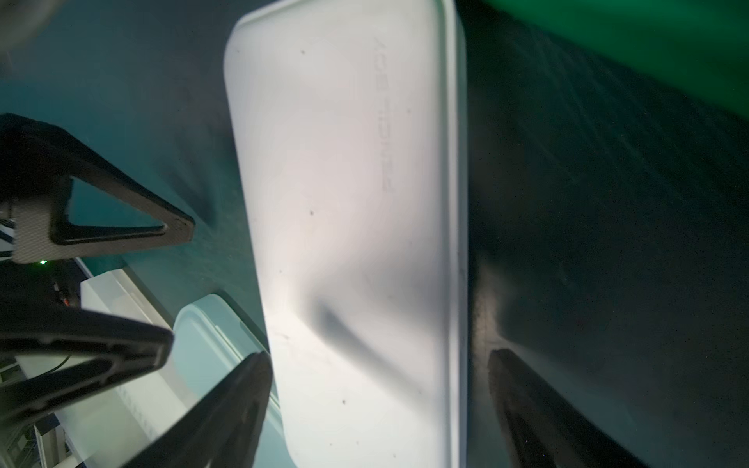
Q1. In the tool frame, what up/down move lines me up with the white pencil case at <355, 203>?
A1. up by 5.5 cm

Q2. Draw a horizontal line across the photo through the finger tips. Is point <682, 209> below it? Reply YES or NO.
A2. NO

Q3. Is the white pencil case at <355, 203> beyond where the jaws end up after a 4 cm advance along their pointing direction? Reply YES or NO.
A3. NO

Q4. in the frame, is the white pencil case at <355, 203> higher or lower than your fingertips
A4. higher

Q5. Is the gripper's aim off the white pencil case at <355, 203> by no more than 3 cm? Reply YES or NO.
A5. NO

